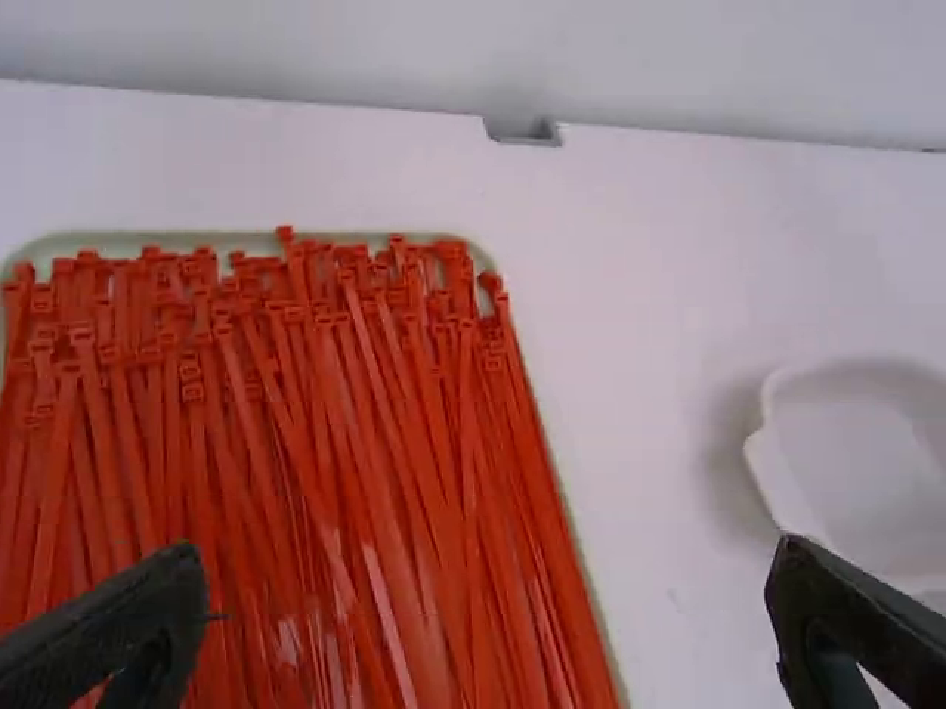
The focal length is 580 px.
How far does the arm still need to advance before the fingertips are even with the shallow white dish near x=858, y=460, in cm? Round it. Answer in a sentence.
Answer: Measured along the approach axis, the fingertips are short of the shallow white dish near x=858, y=460 by 25 cm.
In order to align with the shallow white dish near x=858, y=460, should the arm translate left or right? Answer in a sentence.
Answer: With respect to the fingers, the shallow white dish near x=858, y=460 is located on the right.
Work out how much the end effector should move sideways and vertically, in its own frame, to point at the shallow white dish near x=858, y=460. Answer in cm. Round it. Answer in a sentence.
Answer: The gripper should go 26 cm to the right and 16 cm down.
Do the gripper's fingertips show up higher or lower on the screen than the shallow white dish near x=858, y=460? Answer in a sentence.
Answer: The gripper's fingertips are lower in the shot.
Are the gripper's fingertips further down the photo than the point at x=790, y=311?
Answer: Yes.
